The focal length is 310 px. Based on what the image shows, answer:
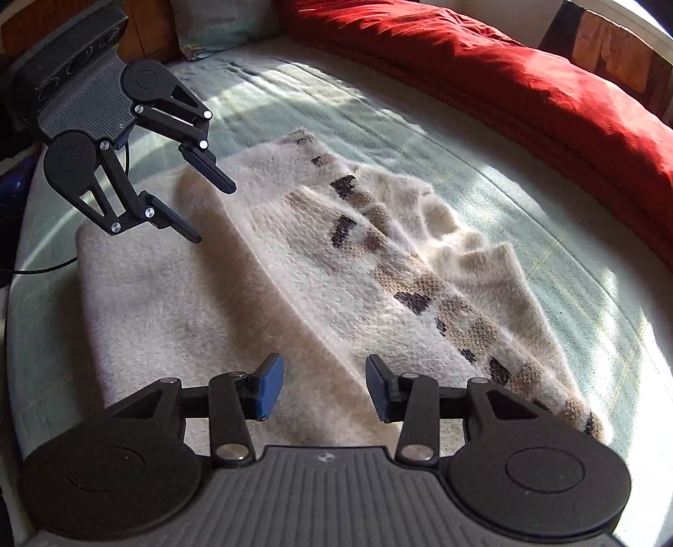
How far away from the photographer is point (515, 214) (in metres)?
0.312

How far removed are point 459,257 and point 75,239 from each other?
1.423 feet

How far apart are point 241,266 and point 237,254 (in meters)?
0.012

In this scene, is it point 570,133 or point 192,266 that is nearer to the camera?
point 192,266

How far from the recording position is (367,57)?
570 millimetres

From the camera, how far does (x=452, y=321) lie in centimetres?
21.3

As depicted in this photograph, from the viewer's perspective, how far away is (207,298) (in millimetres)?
248

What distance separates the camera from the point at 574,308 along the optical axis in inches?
9.52

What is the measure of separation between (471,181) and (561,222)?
0.425 ft

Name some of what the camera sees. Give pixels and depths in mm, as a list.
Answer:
- red duvet [525, 84]: 349 mm

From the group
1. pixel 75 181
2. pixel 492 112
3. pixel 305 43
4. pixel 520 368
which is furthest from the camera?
pixel 305 43

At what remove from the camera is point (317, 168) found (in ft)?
1.059

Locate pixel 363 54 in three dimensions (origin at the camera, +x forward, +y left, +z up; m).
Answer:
(0.577, -0.087, 0.549)

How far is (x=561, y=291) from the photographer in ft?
0.831

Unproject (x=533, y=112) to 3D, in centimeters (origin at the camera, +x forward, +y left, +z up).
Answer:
(36.3, -33.7, 28.7)

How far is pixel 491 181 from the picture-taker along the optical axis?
34.5 cm

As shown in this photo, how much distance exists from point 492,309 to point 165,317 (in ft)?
0.898

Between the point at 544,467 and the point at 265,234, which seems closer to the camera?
the point at 544,467
